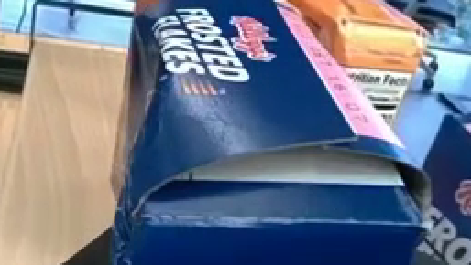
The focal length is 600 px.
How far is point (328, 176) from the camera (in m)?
0.074
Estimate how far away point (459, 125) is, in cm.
15.0
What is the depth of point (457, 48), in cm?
375.1
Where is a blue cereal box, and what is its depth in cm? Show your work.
Position in the image: (255, 238)
Endpoints: (120, 196), (423, 224)
Span in pixels = √((423 - 120)² + (224 - 196)²) = 304 px
True span ≈ 3.7 cm
Distance = focal length · true span / span in pixels = 600 · 3.7 / 304 = 7.3 cm
